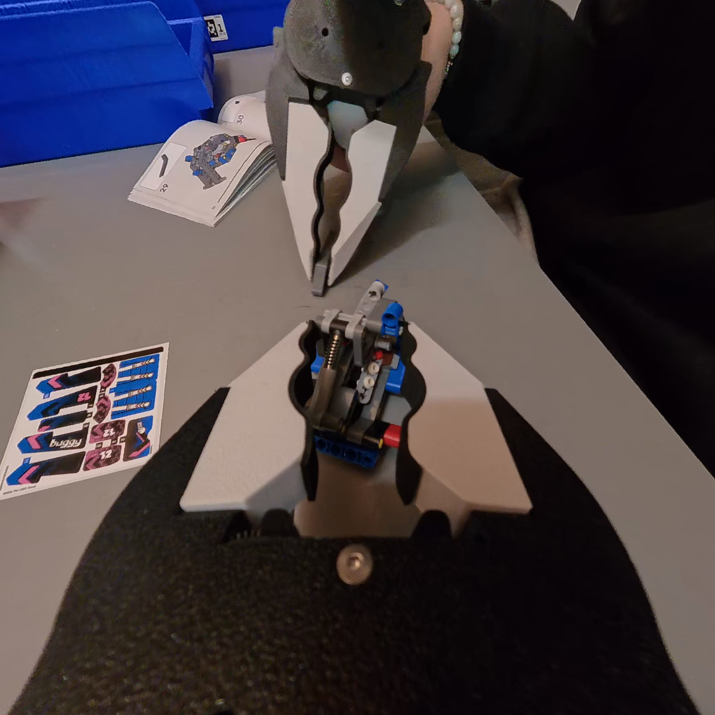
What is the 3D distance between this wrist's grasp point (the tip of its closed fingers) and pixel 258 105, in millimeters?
346

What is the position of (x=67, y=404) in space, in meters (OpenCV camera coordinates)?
(-0.176, 0.029, 0.182)

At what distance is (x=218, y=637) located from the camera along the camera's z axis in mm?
42

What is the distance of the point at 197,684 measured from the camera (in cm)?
3.8

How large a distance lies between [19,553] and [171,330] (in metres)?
0.13

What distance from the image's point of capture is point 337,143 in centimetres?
21.3

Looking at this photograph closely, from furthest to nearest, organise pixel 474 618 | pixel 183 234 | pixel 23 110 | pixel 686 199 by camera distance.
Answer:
pixel 23 110 → pixel 183 234 → pixel 686 199 → pixel 474 618

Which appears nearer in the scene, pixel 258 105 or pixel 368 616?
pixel 368 616

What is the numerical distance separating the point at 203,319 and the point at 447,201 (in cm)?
22.7

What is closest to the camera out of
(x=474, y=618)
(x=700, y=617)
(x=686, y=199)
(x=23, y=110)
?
(x=474, y=618)

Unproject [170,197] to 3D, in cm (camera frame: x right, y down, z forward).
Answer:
(-17.3, -14.8, 27.8)

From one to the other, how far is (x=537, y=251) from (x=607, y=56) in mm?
136

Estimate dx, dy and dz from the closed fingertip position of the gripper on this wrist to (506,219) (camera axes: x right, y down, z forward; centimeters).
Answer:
(15.2, -12.6, 15.3)

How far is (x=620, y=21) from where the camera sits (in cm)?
20.3

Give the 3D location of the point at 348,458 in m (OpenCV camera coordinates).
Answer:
(-0.005, 0.049, 0.146)

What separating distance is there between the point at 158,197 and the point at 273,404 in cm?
29.9

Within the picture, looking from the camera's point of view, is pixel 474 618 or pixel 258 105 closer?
pixel 474 618

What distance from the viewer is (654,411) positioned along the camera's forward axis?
16.8cm

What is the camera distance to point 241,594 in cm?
4.6

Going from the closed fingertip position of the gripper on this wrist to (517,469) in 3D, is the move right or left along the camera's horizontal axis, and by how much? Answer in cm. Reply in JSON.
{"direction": "right", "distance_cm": 3.7}

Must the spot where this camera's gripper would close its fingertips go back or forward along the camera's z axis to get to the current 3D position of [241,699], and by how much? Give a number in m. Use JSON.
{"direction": "back", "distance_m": 0.115}

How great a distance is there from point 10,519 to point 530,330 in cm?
30.9

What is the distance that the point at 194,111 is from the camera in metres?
0.32

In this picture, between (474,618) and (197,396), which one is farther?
(197,396)

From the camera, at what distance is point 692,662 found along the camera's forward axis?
0.385 ft

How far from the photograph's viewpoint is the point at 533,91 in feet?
0.76

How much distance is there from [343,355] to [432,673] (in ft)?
0.37
